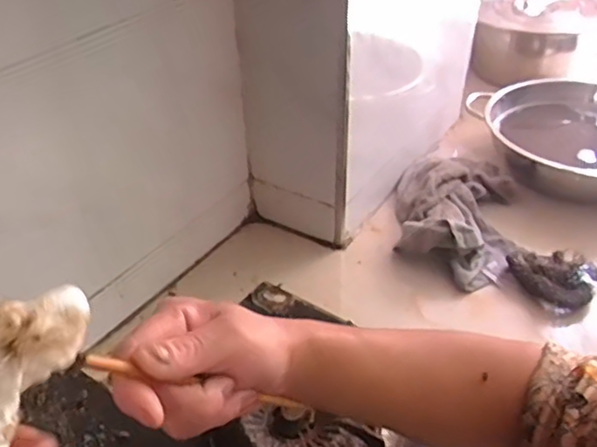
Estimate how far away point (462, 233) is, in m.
0.917
